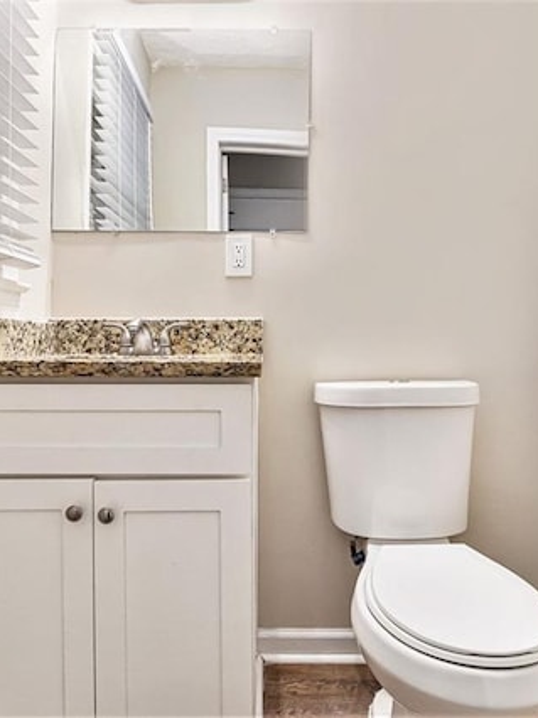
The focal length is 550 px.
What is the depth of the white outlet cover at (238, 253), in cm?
149.7
